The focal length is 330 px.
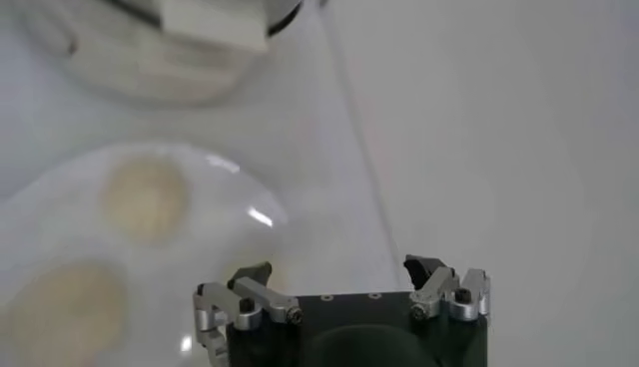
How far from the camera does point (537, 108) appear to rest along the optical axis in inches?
14.25

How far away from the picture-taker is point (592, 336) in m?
0.342

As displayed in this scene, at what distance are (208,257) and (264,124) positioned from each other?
217 mm

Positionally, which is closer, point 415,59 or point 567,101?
point 567,101

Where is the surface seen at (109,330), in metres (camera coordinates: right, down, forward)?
(-0.200, 0.132, 0.305)

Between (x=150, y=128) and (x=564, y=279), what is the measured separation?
50.3 cm

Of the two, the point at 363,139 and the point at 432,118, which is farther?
the point at 363,139

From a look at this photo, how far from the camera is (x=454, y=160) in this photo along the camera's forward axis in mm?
449

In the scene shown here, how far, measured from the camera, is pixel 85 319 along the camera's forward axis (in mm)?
296

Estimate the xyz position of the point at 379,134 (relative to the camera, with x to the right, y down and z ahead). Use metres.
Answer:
(0.098, -0.095, 0.560)

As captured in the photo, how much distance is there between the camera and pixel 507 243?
0.403 meters

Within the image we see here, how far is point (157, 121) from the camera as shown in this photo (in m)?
0.399

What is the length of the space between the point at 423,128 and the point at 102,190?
1.358ft

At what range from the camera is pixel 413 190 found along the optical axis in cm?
51.4

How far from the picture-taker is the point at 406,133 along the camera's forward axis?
0.513 meters

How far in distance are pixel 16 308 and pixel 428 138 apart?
0.491 meters

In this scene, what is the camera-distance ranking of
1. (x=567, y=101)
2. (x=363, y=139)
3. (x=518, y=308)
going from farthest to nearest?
(x=363, y=139) → (x=518, y=308) → (x=567, y=101)

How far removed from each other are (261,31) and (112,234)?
0.245 meters

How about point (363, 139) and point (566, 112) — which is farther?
point (363, 139)

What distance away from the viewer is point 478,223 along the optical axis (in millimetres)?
431

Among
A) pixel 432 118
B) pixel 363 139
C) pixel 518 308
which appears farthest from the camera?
pixel 363 139

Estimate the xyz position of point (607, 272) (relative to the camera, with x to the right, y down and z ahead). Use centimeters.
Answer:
(28.6, 8.3, 32.6)

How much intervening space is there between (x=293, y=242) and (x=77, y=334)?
25.2cm
